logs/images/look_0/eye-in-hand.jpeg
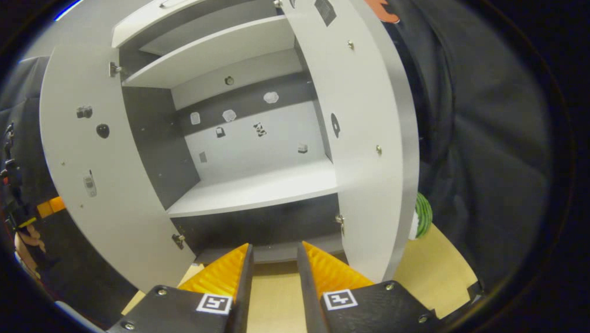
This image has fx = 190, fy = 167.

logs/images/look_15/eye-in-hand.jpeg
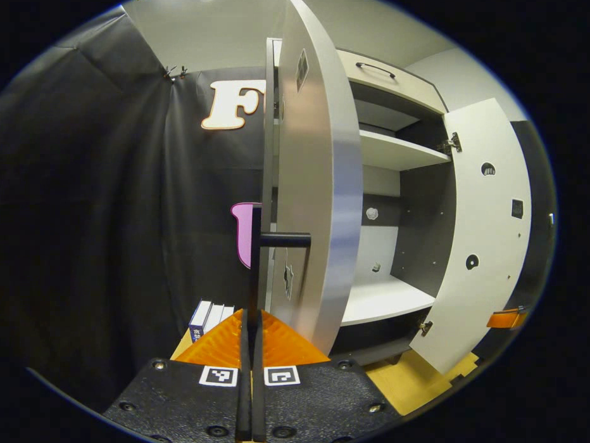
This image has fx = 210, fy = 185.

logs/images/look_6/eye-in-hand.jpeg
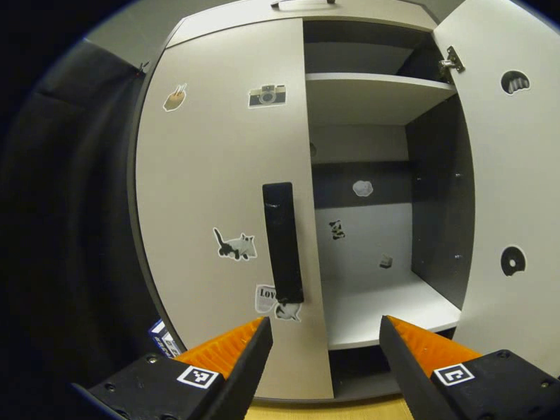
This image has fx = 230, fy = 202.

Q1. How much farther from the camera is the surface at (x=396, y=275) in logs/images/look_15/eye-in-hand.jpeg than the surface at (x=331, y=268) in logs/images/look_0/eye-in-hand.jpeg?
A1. 5.5 in

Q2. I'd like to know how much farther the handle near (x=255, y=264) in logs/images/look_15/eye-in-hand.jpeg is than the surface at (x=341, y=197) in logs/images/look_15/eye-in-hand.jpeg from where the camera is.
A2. ~0.9 in

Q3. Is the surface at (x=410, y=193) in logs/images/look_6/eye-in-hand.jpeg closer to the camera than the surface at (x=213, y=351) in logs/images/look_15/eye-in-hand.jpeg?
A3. no

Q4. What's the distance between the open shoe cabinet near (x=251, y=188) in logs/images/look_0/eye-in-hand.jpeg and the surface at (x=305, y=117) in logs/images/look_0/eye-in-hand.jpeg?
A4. ~12.7 in

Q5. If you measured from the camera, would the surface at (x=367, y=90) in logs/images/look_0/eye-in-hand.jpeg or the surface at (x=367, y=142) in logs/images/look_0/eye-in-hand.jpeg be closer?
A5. the surface at (x=367, y=90) in logs/images/look_0/eye-in-hand.jpeg

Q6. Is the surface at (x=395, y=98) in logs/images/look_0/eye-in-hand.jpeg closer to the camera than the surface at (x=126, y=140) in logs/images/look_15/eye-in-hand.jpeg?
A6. yes

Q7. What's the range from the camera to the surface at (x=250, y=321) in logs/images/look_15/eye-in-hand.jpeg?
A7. ~4.1 in

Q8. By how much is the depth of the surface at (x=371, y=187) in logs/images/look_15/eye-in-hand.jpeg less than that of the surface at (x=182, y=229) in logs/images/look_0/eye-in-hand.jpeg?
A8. 9.9 in

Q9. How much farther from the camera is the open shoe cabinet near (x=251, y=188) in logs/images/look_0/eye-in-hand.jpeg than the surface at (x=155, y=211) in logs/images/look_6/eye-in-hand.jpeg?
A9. 9.5 in

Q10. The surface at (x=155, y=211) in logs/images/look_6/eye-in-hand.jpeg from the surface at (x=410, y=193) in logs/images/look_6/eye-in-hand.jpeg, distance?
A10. ~21.7 in

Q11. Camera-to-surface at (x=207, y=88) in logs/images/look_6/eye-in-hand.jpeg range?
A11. ~10.3 in

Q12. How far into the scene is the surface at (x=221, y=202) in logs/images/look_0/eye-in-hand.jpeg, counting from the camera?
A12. ~18.5 in

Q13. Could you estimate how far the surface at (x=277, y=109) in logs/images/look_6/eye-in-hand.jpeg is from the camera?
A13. ~9.9 in

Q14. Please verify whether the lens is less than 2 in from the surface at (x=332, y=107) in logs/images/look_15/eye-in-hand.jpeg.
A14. no

